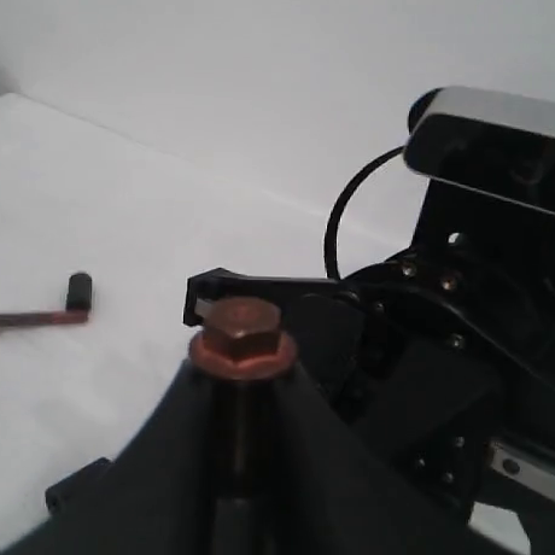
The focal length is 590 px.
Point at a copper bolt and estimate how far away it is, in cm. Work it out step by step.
Location: (241, 344)
Opposite edges: (193, 338), (291, 338)
Size in pixels = 291 - 193 = 98 px
Physical size ~ 1.9 cm
Distance = focal length * physical size / size in pixels = 590 * 1.9 / 98 = 11.4 cm
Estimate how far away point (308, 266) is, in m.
0.613
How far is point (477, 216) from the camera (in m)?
0.191
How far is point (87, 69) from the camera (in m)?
0.732
